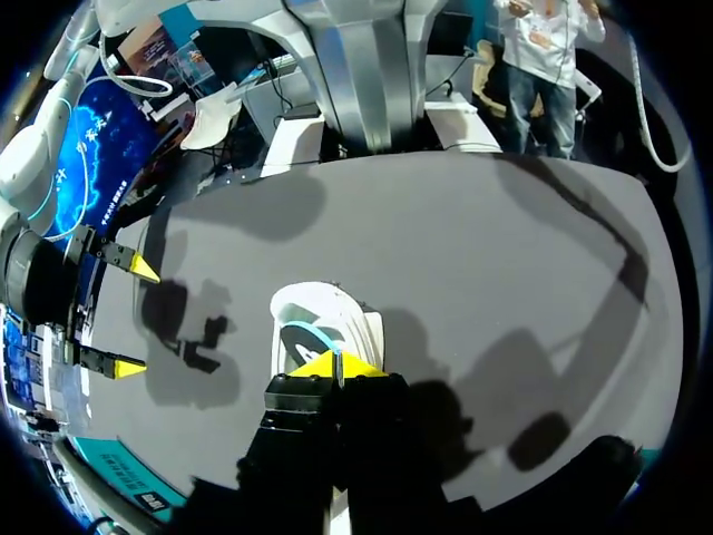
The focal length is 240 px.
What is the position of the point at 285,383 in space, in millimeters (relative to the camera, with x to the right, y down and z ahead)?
(-25, 46, 82)

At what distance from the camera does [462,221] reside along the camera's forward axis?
0.279m

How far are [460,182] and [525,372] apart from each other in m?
0.271

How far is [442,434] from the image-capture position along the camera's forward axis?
18.7cm

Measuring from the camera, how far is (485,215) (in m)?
0.275

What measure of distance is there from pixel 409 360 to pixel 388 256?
124 millimetres

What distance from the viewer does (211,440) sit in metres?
0.222

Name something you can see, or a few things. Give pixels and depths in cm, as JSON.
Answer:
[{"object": "shoe", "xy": [316, 329], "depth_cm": 14.8}]

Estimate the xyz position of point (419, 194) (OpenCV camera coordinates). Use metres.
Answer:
(0.099, -0.101, 0.310)

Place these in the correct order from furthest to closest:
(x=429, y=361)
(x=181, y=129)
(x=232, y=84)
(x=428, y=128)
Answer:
(x=181, y=129), (x=232, y=84), (x=428, y=128), (x=429, y=361)

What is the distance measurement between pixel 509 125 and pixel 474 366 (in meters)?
1.179

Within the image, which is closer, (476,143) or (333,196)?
(333,196)

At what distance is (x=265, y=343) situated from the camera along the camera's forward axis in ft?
0.883

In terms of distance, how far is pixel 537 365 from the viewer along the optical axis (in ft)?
0.615

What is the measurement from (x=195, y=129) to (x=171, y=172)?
118.8cm

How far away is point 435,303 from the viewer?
248 mm

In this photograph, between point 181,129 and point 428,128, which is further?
point 181,129

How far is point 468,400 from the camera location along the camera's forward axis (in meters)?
0.196
